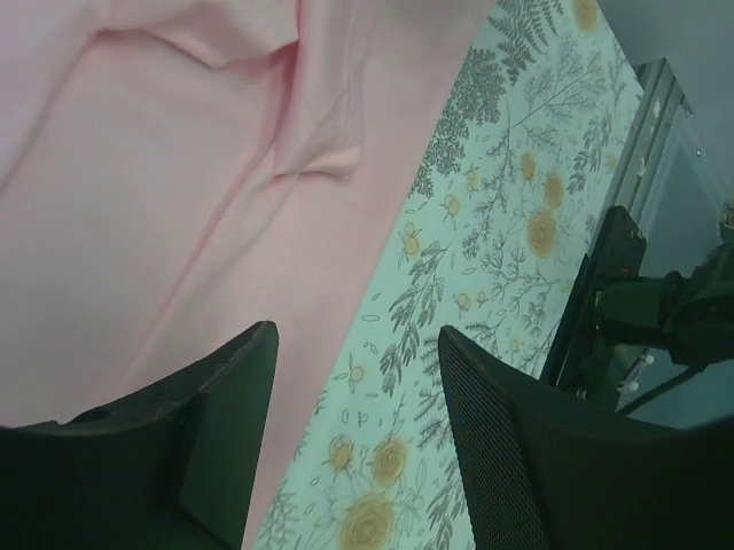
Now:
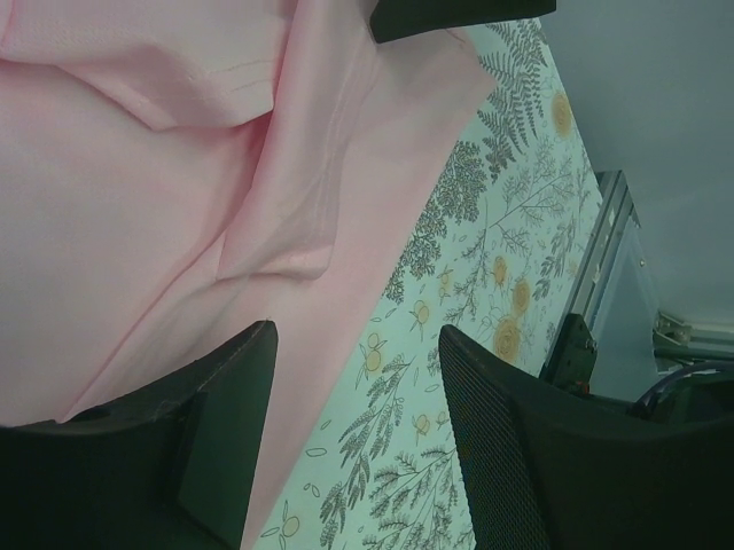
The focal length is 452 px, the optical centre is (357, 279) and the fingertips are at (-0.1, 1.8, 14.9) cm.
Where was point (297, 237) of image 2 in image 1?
[329, 140]
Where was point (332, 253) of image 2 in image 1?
[361, 152]
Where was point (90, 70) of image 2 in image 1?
[165, 28]
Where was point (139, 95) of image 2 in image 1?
[199, 42]
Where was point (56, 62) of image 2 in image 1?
[142, 25]
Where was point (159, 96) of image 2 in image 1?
[213, 40]
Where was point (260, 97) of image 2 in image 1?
[287, 30]
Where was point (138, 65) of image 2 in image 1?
[196, 18]
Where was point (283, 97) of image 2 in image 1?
[305, 27]
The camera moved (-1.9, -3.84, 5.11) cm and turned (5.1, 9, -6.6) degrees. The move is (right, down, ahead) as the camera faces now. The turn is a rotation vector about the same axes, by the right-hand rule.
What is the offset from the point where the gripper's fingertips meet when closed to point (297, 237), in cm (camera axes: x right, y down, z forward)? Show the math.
In image 1: (329, 140)
Lens distortion: small
With the camera's turn undone = (329, 140) rotated by (-5.1, -9, 6.6) degrees = (272, 174)
Parallax in y = 174 - 237 = -63 px
Pixels from centre = 174 - 279 = -105 px
Depth = (focal length · move down - pixels from centre · move ahead) / parallax = (452 · (-3.84) - (-105) · 5.11) / (-63) = (-1735.68 - (-536.55)) / (-63) = -1199.13 / (-63) = 19.0 cm
Right of the camera = (x - centre x) · depth / focal length = (297 - 357) · 19.0 / 452 = -2.5 cm
Down from the camera = (y - centre y) · depth / focal length = (237 - 279) · 19.0 / 452 = -1.8 cm
Offset = (right, down, depth) - fingertips = (-2.5, -1.8, 19.0) - (-0.1, 1.8, 14.9) = (-2.4, -3.6, 4.1) cm
Between the fingers? no
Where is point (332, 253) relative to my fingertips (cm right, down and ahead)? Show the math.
In image 1: (361, 152)
Lens distortion: small
With the camera's turn undone = (361, 152) rotated by (-5.1, -9, 6.6) degrees = (302, 191)
Parallax in y = 191 - 253 = -62 px
Pixels from centre = 191 - 279 = -88 px
Depth = (focal length · move down - pixels from centre · move ahead) / parallax = (452 · (-3.84) - (-88) · 5.11) / (-62) = (-1735.68 - (-449.68)) / (-62) = -1286 / (-62) = 20.7 cm
Right of the camera = (x - centre x) · depth / focal length = (332 - 357) · 20.7 / 452 = -1.1 cm
Down from the camera = (y - centre y) · depth / focal length = (253 - 279) · 20.7 / 452 = -1.2 cm
Offset = (right, down, depth) - fingertips = (-1.1, -1.2, 20.7) - (-0.1, 1.8, 14.9) = (-1.0, -3.0, 5.8) cm
Between the fingers? no
